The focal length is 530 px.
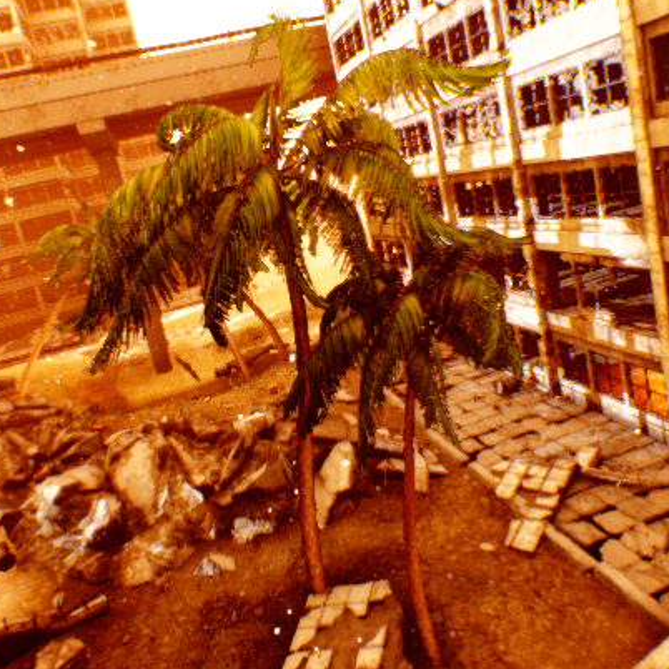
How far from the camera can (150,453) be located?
727 inches

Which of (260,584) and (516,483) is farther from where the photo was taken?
(516,483)

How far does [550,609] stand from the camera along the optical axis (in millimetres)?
12761

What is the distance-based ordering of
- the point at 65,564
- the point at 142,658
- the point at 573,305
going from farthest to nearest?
the point at 573,305, the point at 65,564, the point at 142,658

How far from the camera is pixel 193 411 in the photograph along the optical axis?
23.6m

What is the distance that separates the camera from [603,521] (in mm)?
14929

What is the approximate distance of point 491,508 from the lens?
16180 mm

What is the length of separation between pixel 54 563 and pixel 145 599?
3.75 meters

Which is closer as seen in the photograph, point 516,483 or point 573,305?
point 516,483

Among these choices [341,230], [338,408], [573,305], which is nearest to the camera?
[341,230]

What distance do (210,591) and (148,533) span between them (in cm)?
322

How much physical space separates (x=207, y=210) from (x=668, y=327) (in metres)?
13.2

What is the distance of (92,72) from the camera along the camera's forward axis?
2864cm

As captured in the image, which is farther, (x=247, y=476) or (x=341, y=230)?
(x=247, y=476)

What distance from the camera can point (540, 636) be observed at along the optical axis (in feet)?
39.7

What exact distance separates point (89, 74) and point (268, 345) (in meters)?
20.2

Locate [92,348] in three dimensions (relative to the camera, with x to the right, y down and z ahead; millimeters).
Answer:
(-20284, 1106, 42559)

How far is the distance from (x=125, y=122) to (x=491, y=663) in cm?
3453

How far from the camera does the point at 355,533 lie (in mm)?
15542

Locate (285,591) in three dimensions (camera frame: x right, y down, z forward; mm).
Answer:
(-1348, 6326, 14107)

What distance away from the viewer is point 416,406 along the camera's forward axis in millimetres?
22715

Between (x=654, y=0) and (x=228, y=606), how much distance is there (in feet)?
58.4

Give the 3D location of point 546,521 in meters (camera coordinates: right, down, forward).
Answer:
(5.26, 4.65, 15.06)
